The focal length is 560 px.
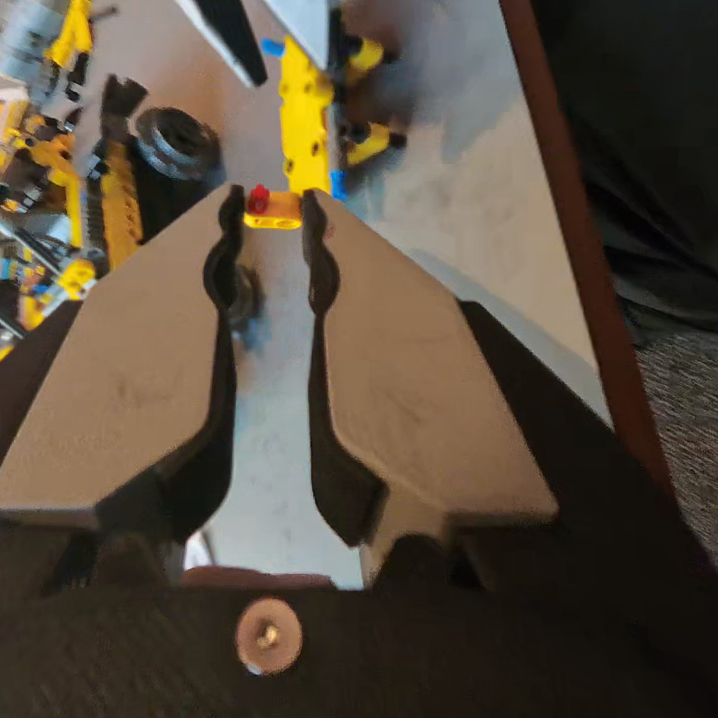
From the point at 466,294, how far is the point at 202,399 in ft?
0.348

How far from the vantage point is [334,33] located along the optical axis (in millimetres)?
126

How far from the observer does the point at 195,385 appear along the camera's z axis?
0.259 feet

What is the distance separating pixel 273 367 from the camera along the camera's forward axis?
215mm

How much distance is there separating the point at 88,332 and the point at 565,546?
0.069 metres

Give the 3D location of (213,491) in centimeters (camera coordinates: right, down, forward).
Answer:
(-2.0, 1.7, 7.9)

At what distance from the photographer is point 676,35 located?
0.227 meters

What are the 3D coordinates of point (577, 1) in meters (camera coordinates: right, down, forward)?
(0.100, -0.167, 0.249)

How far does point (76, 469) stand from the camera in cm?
6.7

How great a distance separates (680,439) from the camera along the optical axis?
767mm

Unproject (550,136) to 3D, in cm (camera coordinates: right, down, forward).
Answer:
(5.4, -6.6, 16.2)

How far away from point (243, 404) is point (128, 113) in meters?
0.146

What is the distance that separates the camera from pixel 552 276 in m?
0.152

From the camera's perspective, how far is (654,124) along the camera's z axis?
24.6 centimetres

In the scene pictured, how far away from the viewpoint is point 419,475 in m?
0.074
